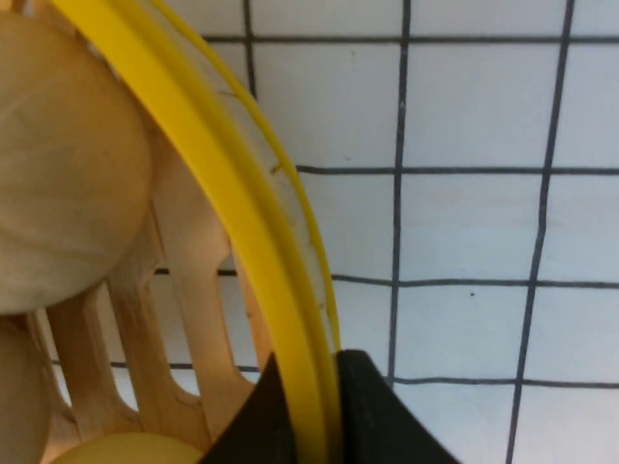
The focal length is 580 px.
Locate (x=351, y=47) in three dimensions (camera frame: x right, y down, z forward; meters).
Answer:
(0.013, -0.056, 0.178)

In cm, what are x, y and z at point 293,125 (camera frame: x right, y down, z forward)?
(-0.5, -3.4, 18.8)

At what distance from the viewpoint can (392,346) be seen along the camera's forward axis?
8.30 inches

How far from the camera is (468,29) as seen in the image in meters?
0.173

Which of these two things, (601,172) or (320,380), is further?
(601,172)

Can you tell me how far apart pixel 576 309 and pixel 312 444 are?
14.1 centimetres

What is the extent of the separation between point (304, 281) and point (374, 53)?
113 mm

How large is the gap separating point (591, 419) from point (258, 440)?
0.169 meters

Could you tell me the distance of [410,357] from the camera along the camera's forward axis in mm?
211

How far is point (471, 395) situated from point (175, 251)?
0.132m

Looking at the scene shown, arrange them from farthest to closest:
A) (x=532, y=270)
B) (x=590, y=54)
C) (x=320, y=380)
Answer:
(x=532, y=270) > (x=590, y=54) > (x=320, y=380)

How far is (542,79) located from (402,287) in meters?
0.079

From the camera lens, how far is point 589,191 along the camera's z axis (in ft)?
0.610

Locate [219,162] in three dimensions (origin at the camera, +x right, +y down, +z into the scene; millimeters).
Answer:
(-12, -9, 79)

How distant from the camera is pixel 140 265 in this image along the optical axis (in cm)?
13.3

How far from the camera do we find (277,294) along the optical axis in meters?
0.082

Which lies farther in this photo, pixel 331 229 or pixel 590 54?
pixel 331 229

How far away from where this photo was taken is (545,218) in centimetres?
19.0

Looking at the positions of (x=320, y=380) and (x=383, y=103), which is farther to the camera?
(x=383, y=103)

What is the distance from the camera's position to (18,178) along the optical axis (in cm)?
10.9

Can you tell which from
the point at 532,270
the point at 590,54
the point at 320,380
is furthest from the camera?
the point at 532,270

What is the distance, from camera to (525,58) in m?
0.175

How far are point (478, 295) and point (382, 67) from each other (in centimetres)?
8.3
